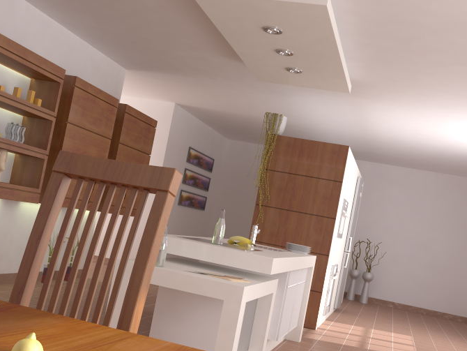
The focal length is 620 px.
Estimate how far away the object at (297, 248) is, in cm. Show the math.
Edges: (286, 246), (310, 250)
True span: about 22.6 cm
Span in the image = sqrt((310 - 286)^2 + (250 - 246)^2) = 24 px
Depth = focal length * true span / span in the image = 620 * 22.6 / 24 = 583.8 cm
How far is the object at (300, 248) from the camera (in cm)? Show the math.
Edges: (286, 246), (310, 250)
True span: about 22.6 cm
Span in the image = sqrt((310 - 286)^2 + (250 - 246)^2) = 24 px
Depth = focal length * true span / span in the image = 620 * 22.6 / 24 = 583.8 cm
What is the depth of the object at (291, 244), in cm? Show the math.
Edges: (285, 246), (311, 246)
True span: about 23.3 cm
Span in the image = 311 - 285 = 26 px
Depth = focal length * true span / span in the image = 620 * 23.3 / 26 = 555.6 cm
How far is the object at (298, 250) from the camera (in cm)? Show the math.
Edges: (287, 247), (310, 251)
True span: about 21.4 cm
Span in the image = sqrt((310 - 287)^2 + (251 - 247)^2) = 23 px
Depth = focal length * true span / span in the image = 620 * 21.4 / 23 = 576.9 cm
